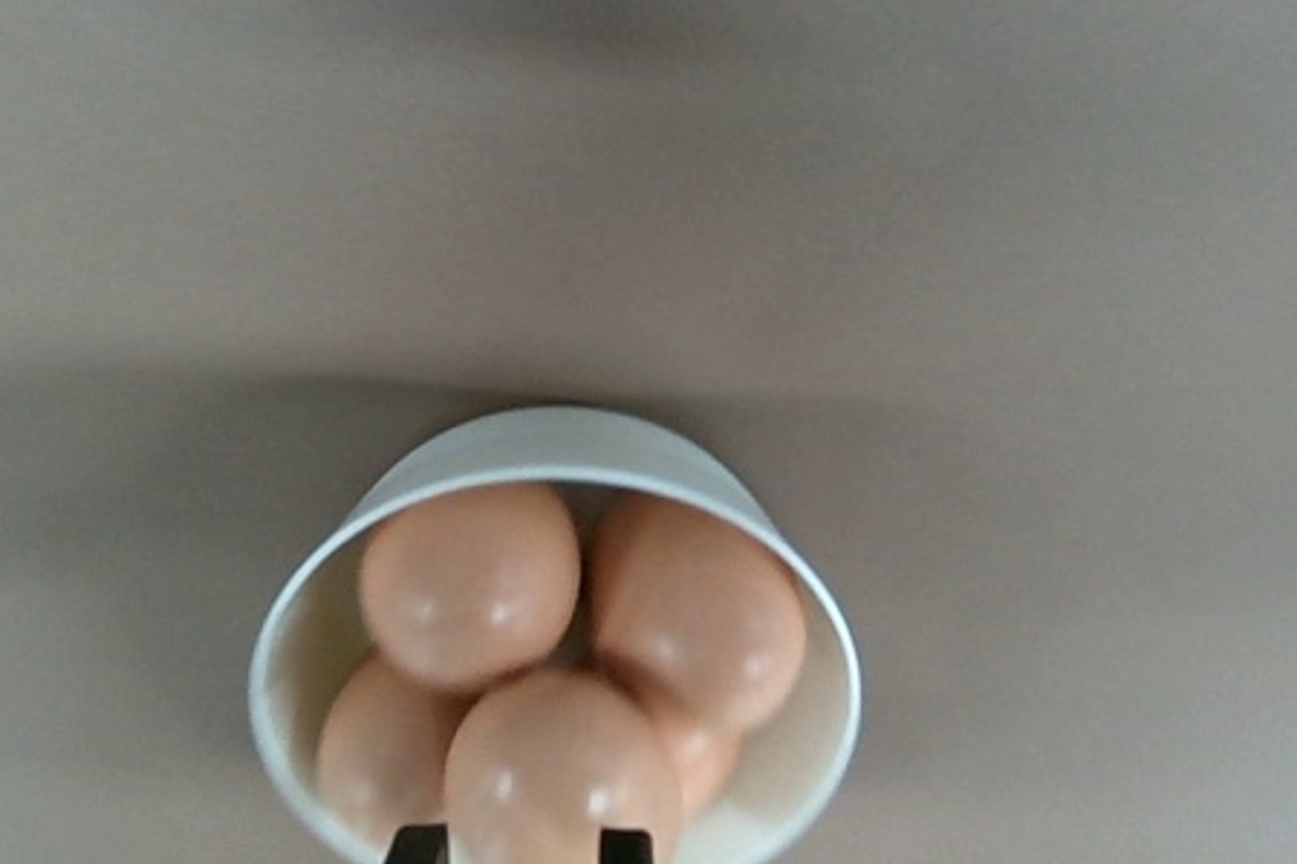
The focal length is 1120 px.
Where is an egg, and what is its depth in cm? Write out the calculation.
Location: (469, 579)
Endpoints: (366, 617), (579, 564)
Size in the image = sqrt((579 - 366)^2 + (617 - 564)^2) = 219 px
Real size: about 3.9 cm
Depth = focal length * real size / size in the image = 1120 * 3.9 / 219 = 19.9 cm
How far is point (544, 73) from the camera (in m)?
0.20
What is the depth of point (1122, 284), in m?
0.22
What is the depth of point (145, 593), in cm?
25.4
